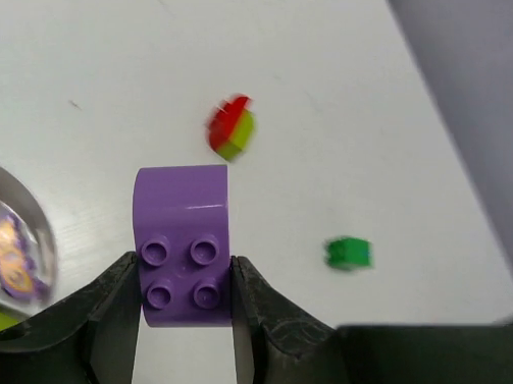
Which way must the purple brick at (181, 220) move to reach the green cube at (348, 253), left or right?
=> right
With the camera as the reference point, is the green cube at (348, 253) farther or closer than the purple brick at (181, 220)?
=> farther
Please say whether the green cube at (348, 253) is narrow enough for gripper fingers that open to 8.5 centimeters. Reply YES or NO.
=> YES
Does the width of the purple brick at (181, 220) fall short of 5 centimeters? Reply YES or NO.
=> YES
